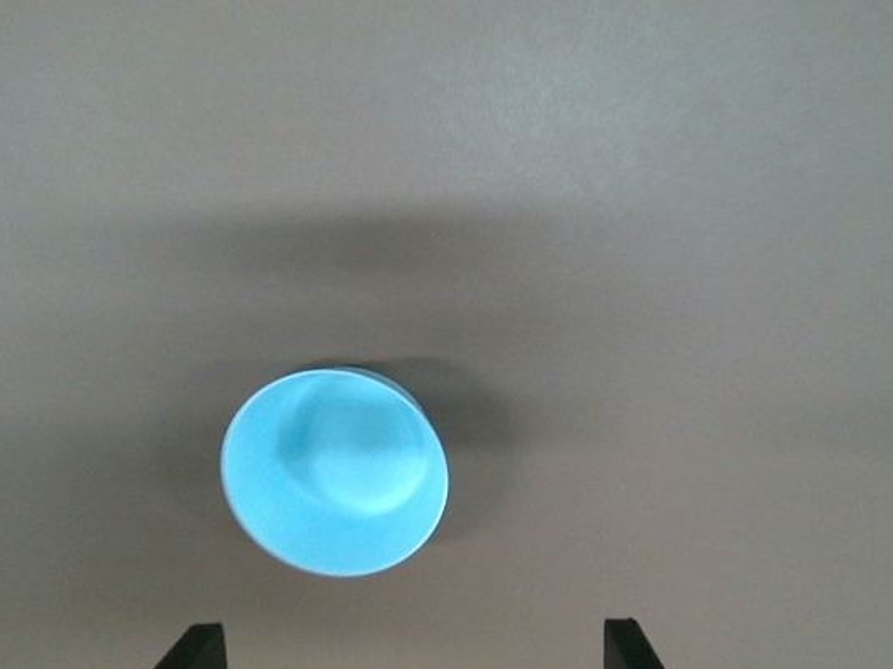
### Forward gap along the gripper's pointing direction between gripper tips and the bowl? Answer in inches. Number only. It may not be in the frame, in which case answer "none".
8.7

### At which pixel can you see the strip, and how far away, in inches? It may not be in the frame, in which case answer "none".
none

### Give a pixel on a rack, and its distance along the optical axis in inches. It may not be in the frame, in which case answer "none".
none

